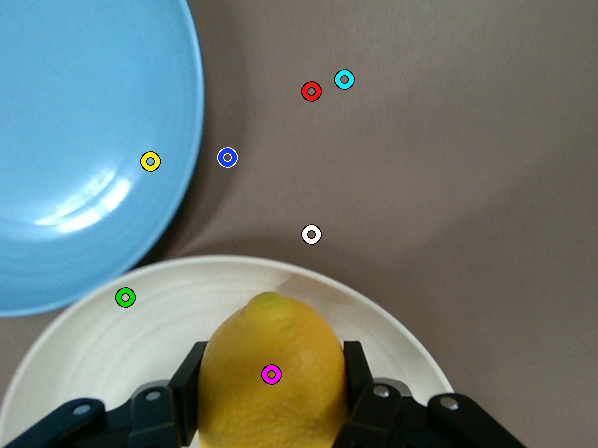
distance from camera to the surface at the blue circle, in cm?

17 centimetres

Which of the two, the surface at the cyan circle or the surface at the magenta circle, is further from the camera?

the surface at the cyan circle

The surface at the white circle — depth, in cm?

18 centimetres

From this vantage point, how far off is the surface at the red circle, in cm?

17 centimetres

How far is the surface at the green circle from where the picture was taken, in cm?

16 centimetres

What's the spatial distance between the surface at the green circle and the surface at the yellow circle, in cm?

6 centimetres

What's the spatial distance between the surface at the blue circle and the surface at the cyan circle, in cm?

7 centimetres

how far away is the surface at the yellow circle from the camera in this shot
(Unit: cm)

16 centimetres

